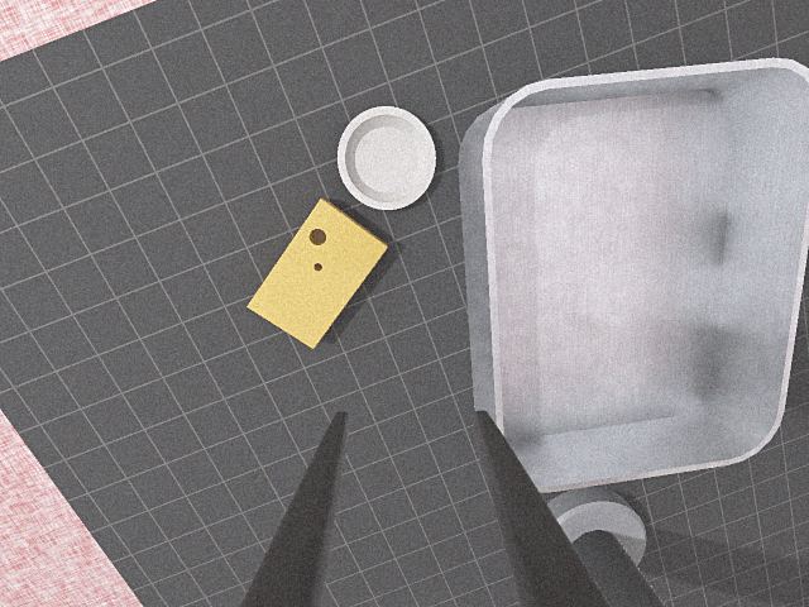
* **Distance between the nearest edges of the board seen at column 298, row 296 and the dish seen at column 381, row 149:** 0.012 m
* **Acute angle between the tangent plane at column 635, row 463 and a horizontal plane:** 90 degrees
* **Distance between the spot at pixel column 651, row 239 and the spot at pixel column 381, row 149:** 0.191 m
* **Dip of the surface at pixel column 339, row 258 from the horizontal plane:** 0 degrees
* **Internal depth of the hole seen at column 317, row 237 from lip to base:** 0.013 m
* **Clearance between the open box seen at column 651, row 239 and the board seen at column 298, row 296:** 0.051 m
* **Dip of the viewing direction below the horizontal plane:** 74 degrees
